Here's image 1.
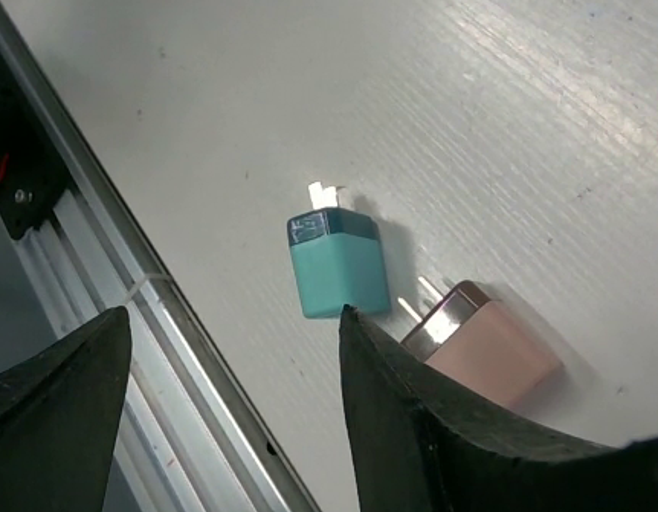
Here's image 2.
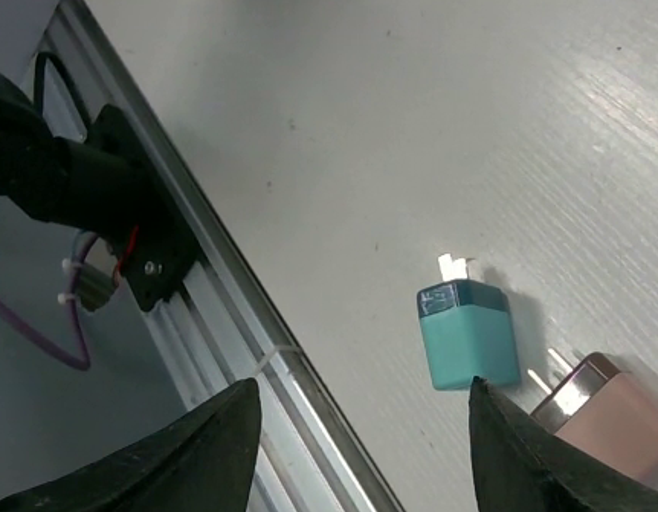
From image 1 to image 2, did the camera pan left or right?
left

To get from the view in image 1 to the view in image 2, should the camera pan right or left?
left

